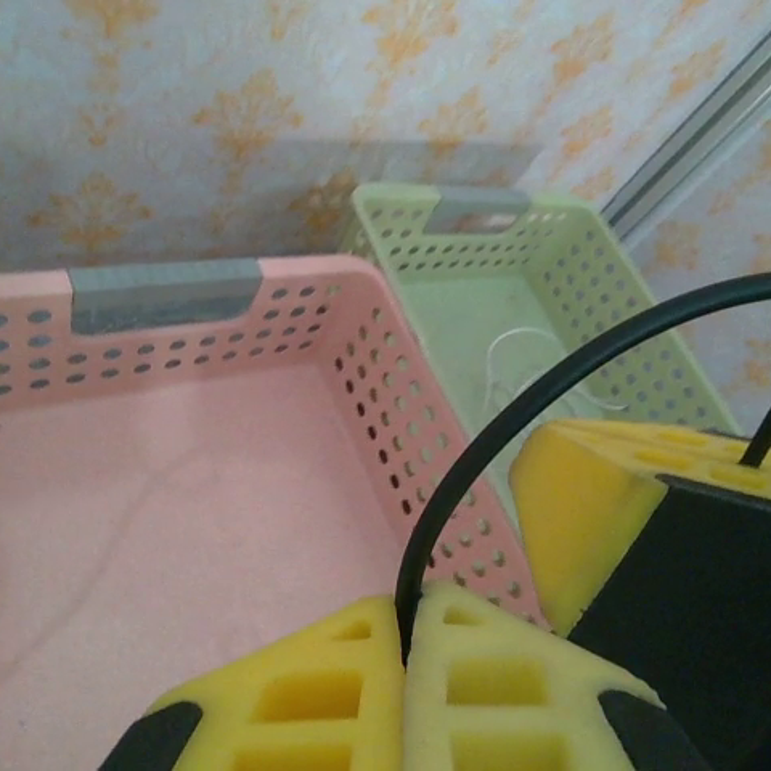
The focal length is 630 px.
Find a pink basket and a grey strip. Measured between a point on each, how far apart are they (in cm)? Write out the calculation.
Pink basket: pixel (135, 505), depth ≈ 28.7 cm
Grey strip: pixel (121, 297), depth ≈ 25.6 cm
Gap across the image ≈ 9.1 cm
Depth gap = 28.7 − 25.6 = 3.1 cm
Total distance = √(gap across the image² + depth gap²) = √(9.1² + 3.1²) = 9.6 cm
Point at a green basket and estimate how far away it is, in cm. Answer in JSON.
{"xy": [482, 264], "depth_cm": 46.6}
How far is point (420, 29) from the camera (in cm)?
32.2
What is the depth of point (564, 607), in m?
0.11
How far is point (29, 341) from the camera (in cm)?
25.2
